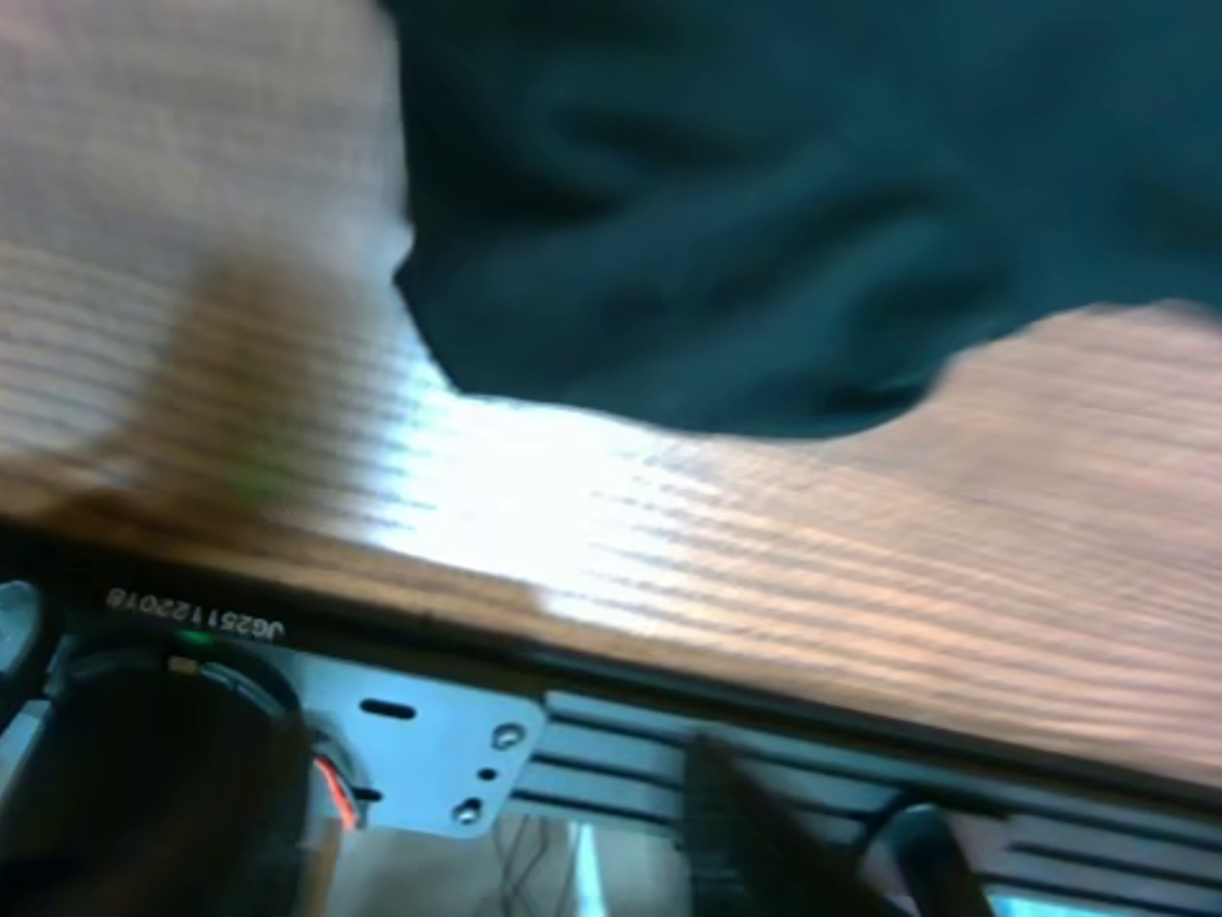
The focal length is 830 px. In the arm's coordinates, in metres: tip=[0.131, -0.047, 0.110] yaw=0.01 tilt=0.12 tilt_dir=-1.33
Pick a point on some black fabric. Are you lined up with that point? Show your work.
Black fabric: pixel (762, 194)
Where the gripper would land: (488, 374)
Gap right in the image ≈ 0.056 m
Gap up in the image ≈ 0.034 m
Image right, in the arm's axes = (cos(yaw), sin(yaw)) = (cos(0.01), sin(0.01)) = (1.000, 0.010)
Image up, in the arm's axes = (-sin(yaw), cos(yaw)) = (-0.010, 1.000)
Move = gap right × image right + gap up × image up = 0.056 × (1.000, 0.010) + 0.034 × (-0.010, 1.000) = (0.056, 0.035) m
Goal = tip + move = (0.131, -0.047) + (0.056, 0.035) = (0.187, -0.012) m
Length of the move = √(0.056² + 0.035²) = 0.066 m
Lined up (within 0.02 m)? 0.066 ≥ 0.02, so no
